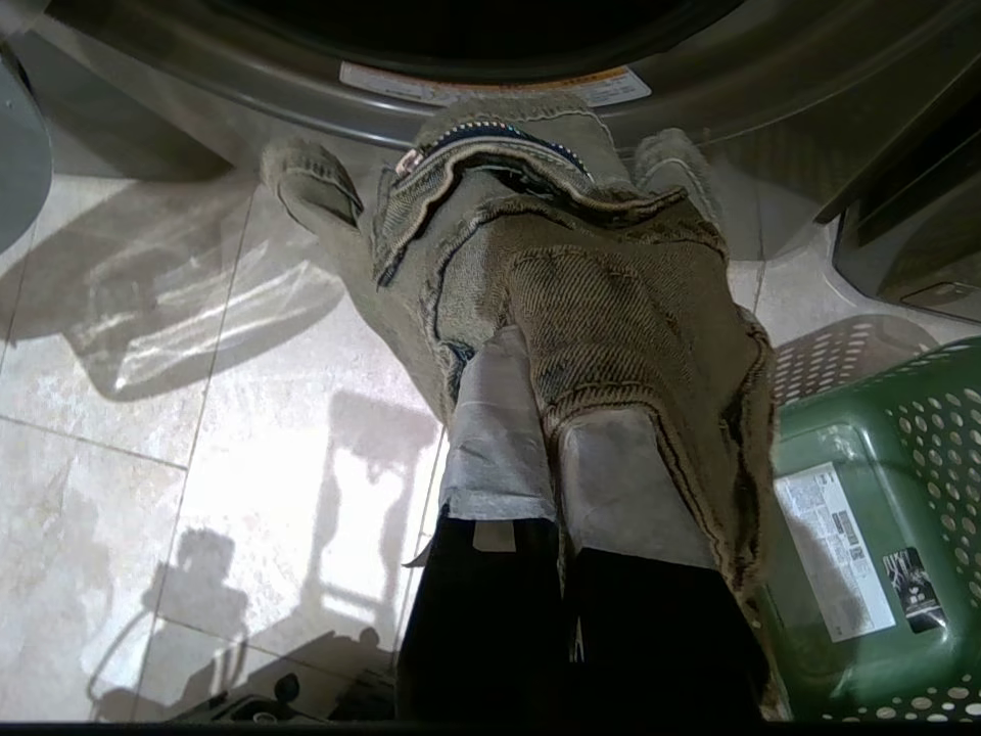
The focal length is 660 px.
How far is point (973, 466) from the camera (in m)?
0.597
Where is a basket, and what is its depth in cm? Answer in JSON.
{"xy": [947, 599], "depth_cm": 69.5}
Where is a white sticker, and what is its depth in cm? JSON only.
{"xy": [834, 558], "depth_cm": 73.2}
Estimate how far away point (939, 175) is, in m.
0.486
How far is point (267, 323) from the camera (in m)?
0.879
